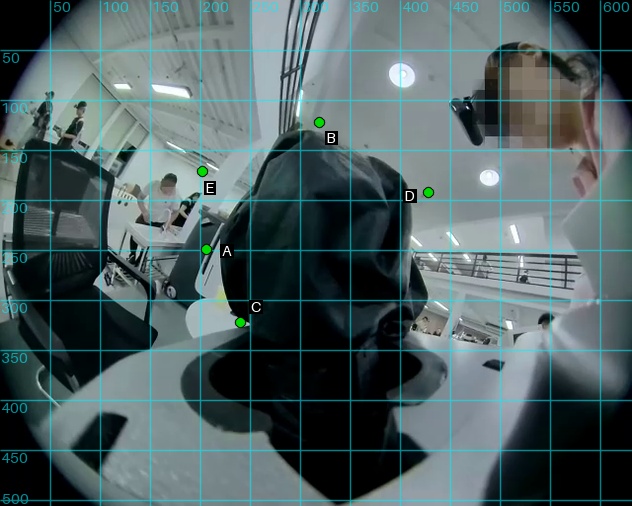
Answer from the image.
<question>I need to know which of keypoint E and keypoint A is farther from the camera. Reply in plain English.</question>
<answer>Keypoint E is further away.</answer>
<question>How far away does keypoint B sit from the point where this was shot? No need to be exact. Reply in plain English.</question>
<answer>Approximately 4.1 m.</answer>
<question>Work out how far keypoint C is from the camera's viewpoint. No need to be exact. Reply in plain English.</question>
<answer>Depth: 0.6 m.</answer>
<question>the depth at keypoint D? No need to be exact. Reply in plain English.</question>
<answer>Roughly 5.0 m from the viewpoint.</answer>
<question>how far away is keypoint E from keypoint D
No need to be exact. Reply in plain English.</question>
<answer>Somewhere around 8.9 m.</answer>
